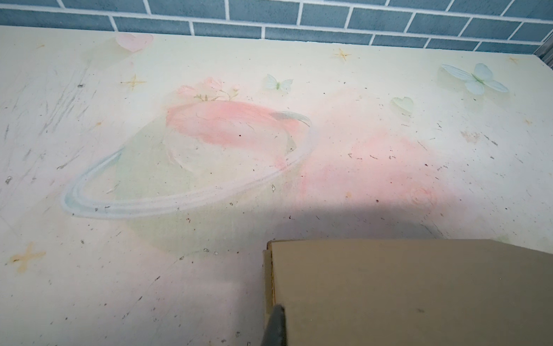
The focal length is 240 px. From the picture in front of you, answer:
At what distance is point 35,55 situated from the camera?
344 mm

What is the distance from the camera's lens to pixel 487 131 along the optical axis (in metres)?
0.35

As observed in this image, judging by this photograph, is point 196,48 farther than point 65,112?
Yes

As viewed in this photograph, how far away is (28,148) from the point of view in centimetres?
26.4

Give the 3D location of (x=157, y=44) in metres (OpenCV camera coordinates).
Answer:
(-0.186, -0.187, 0.383)

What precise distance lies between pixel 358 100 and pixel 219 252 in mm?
283

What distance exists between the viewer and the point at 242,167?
27.4 centimetres

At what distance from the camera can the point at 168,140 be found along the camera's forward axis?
0.29 m

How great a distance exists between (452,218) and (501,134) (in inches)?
7.72

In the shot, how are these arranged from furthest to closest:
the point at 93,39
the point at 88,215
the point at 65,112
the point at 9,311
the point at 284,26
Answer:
the point at 284,26
the point at 93,39
the point at 65,112
the point at 88,215
the point at 9,311

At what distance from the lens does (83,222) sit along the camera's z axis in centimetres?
22.6

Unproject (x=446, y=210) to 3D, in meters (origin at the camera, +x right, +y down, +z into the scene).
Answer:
(0.198, 0.041, 0.267)

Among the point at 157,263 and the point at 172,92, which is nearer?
the point at 157,263

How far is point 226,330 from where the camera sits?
187 mm

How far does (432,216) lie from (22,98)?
503mm

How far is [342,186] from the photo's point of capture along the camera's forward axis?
0.27 metres

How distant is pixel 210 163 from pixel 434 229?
0.845 ft

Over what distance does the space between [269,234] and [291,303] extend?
0.425 ft

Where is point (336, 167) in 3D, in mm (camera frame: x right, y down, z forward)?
(72, -6, 286)

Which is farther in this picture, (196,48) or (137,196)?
(196,48)

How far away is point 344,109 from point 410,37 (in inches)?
11.18

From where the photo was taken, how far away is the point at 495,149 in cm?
33.1

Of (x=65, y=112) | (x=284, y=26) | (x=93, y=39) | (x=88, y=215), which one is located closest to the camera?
(x=88, y=215)
